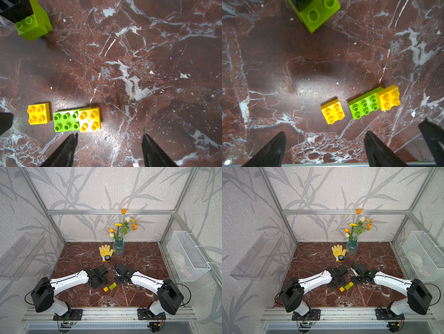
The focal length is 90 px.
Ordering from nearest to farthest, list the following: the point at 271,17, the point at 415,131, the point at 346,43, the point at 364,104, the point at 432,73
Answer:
the point at 271,17 < the point at 346,43 < the point at 364,104 < the point at 432,73 < the point at 415,131

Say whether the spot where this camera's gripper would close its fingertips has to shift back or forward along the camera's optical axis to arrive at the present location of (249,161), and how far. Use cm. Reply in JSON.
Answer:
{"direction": "back", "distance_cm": 3.8}

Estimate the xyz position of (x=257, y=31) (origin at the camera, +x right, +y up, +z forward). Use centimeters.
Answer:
(-8.6, 5.6, 10.0)

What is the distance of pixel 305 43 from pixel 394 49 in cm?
13.4

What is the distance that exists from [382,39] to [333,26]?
7.5 centimetres

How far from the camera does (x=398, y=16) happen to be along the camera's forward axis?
0.14m

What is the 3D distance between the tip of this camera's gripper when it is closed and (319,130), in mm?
86

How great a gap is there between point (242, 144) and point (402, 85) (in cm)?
29.3

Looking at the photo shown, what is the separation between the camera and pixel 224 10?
0.287 ft

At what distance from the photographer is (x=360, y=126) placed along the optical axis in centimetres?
19.5

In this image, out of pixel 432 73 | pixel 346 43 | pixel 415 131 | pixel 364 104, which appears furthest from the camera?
pixel 415 131

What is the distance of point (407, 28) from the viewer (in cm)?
14.6

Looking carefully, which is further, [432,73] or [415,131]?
[415,131]

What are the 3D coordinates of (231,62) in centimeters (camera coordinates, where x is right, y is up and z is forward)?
(-12.3, 2.3, 10.4)

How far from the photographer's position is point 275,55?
0.11 meters

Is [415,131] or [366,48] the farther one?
[415,131]

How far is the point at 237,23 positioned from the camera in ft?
0.31

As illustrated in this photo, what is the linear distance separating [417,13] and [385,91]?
4.37 inches

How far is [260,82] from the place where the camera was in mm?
119

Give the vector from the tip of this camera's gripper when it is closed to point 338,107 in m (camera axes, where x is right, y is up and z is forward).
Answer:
(0.016, 0.016, 0.054)

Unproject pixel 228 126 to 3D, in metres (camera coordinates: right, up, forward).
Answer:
(-0.157, -0.059, 0.128)

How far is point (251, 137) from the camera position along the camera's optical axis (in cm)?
14.3

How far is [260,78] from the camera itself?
0.386ft

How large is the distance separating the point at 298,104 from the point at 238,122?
0.09 metres

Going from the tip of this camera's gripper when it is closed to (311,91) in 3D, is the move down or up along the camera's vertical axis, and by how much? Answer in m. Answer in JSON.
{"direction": "up", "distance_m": 0.040}

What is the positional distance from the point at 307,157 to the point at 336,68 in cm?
18.1

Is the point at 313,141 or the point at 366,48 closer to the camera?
the point at 366,48
